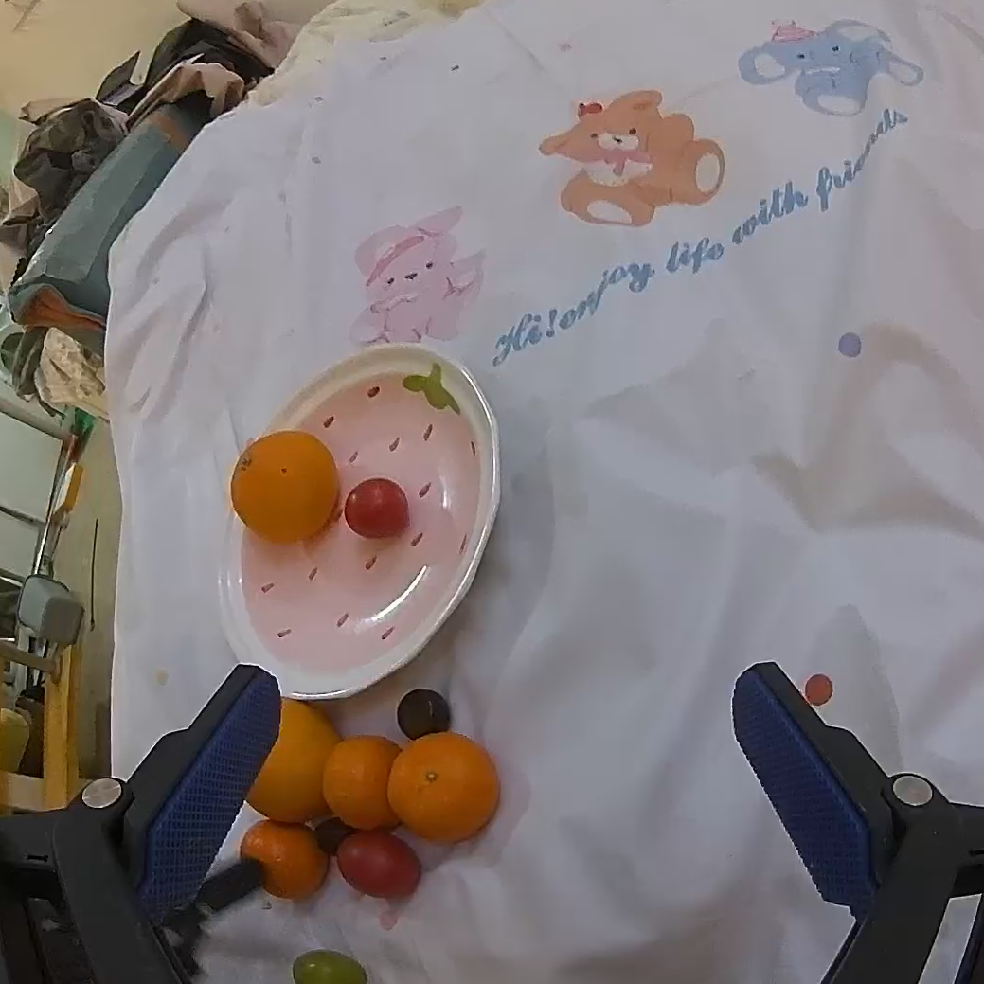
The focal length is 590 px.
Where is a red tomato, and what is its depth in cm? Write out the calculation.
Position in the image: (379, 504)
Endpoints: (376, 477), (376, 538)
Span in the image = 538 − 477 = 61 px
Physical span ≈ 3.0 cm
Depth = focal length × physical span ÷ span in the image = 590 × 3.0 ÷ 61 = 29.0 cm
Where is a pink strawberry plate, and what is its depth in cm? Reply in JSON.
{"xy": [337, 611], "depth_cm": 30.0}
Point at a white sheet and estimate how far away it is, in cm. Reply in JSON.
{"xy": [636, 905], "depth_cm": 15.2}
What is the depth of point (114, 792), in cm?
6.4
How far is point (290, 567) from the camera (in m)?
0.326
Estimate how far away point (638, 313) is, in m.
0.260
